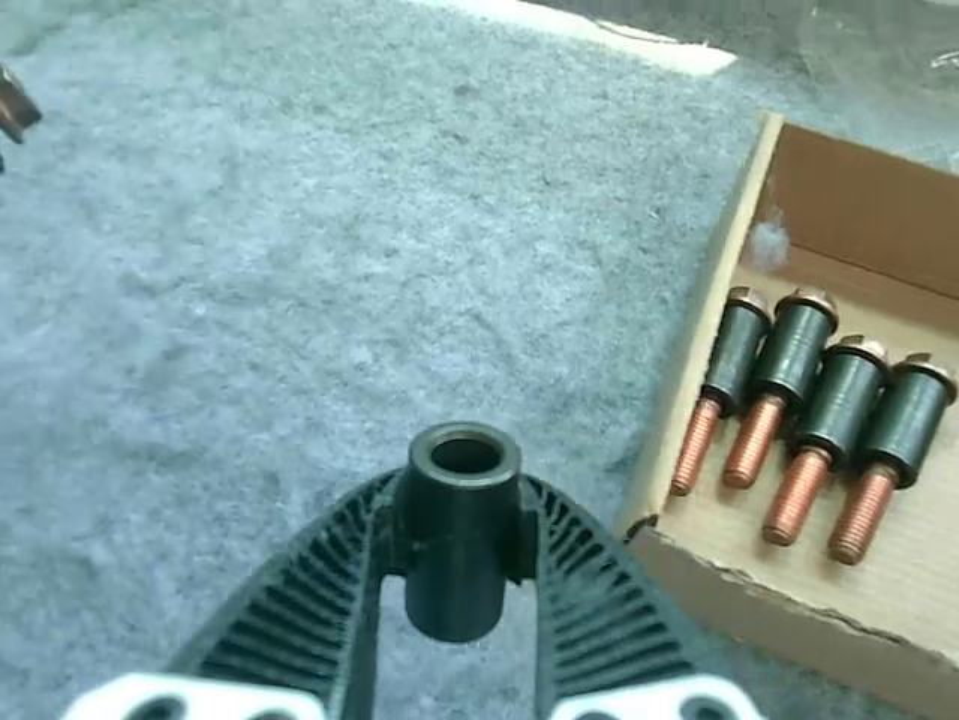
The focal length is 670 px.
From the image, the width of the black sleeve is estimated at 2.2 cm.
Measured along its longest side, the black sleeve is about 3.9 cm.
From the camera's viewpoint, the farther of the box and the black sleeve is the box.
